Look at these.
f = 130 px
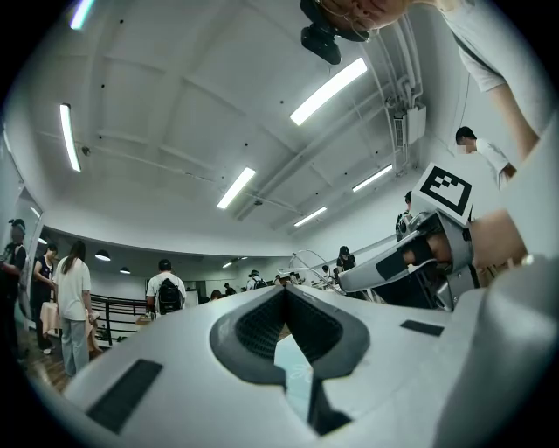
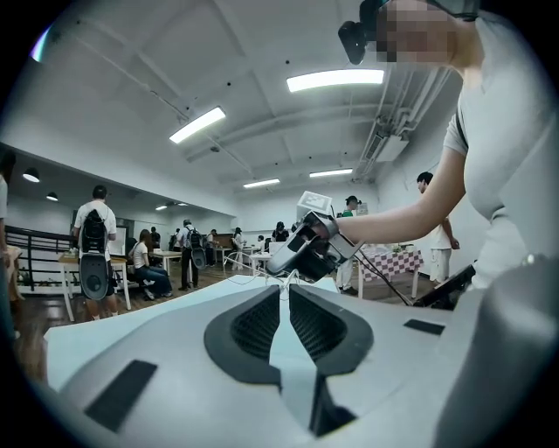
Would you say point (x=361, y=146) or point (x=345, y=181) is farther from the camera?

point (x=345, y=181)

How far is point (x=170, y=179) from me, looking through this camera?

9.6 ft

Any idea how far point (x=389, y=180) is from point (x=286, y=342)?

16.5 ft

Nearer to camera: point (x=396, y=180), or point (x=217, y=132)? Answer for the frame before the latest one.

point (x=217, y=132)

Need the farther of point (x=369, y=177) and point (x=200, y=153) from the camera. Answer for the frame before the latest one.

point (x=369, y=177)

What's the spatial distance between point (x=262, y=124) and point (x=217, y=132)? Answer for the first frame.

3.0 ft

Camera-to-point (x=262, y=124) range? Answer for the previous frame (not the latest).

7.3 ft

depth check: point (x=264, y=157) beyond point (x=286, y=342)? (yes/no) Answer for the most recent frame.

yes

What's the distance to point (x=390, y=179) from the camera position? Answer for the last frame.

11.2 ft

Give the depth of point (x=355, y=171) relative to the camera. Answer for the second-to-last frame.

11.8 ft

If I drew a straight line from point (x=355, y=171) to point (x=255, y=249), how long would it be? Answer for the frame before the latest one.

13.7 ft

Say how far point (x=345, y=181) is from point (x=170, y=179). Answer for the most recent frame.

19.9 ft

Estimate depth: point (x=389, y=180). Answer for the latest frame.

11.4 ft

